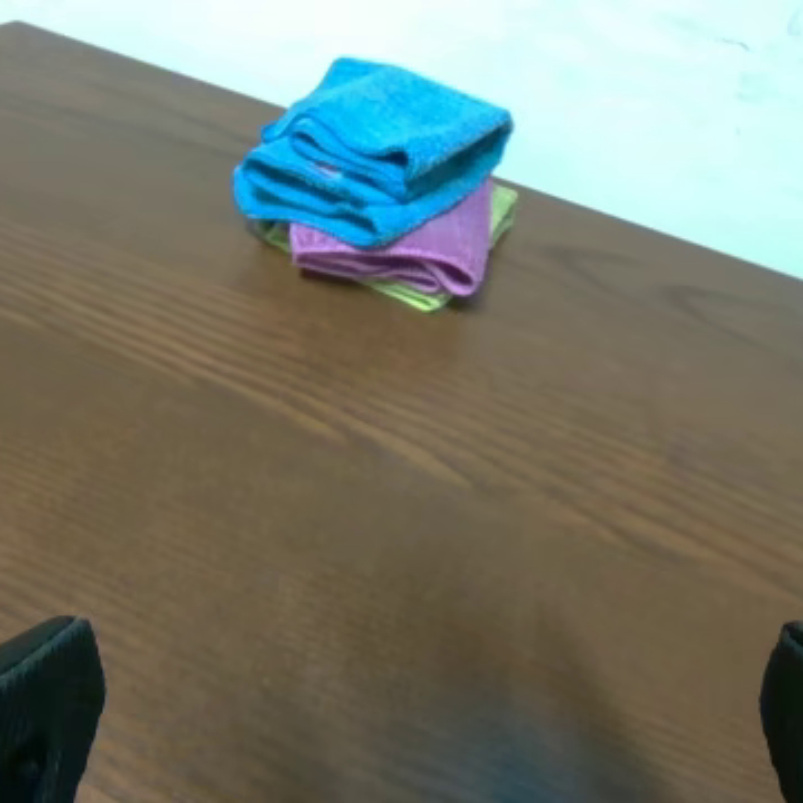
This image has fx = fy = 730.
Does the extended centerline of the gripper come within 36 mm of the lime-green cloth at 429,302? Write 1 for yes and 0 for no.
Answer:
0
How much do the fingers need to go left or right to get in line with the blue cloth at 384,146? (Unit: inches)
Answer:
0.9 in to the left or so.
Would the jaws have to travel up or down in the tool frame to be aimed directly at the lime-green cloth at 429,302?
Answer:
Move down.
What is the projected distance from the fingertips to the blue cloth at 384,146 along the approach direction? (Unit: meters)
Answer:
Approx. 0.334 m.
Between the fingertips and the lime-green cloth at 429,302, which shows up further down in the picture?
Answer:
In the picture, the fingertips appear further down.
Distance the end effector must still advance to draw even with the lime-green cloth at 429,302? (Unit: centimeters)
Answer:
Close to 33.4 cm.
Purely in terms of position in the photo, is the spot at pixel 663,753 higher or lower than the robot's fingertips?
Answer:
The spot at pixel 663,753 is lower in the photo.
